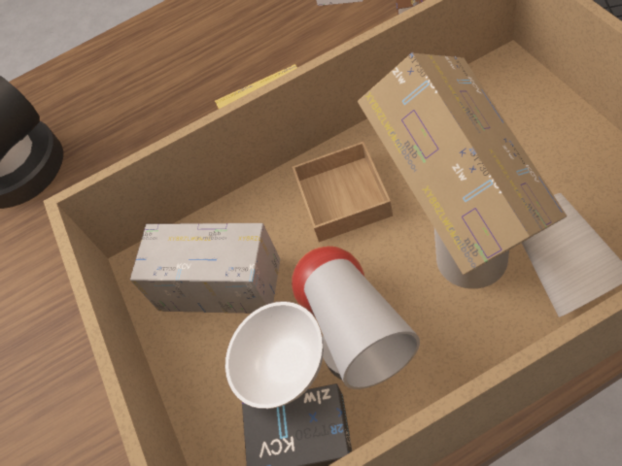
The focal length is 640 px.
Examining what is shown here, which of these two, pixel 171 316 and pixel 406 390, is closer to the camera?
pixel 406 390

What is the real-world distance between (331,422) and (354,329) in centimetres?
10.7

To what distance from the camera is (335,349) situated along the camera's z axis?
52.7cm

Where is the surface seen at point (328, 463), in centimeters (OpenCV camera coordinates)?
(1.6, 20.2, 56.2)

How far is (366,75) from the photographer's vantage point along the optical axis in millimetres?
746

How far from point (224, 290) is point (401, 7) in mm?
468

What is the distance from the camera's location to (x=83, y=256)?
65.6cm

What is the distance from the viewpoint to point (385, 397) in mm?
610

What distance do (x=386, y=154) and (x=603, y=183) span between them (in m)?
0.239

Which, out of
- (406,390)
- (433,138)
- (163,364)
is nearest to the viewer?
(433,138)

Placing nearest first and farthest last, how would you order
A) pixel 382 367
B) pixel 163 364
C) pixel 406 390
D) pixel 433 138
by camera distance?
pixel 433 138, pixel 382 367, pixel 406 390, pixel 163 364

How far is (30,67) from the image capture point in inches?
96.97

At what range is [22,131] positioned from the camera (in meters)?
0.810

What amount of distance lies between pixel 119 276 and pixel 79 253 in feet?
0.347

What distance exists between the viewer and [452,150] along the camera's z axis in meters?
0.495

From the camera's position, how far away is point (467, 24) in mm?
764

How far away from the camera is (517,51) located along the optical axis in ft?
2.660

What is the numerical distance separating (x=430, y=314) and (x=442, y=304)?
0.054 feet

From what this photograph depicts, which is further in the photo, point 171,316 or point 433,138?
point 171,316

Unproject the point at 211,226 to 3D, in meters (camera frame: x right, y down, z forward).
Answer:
(-0.103, -0.007, 0.665)

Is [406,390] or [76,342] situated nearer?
[406,390]

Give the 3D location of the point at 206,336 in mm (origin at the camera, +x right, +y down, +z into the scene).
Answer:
(-111, 110, 683)

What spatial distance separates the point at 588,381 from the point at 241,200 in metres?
0.422
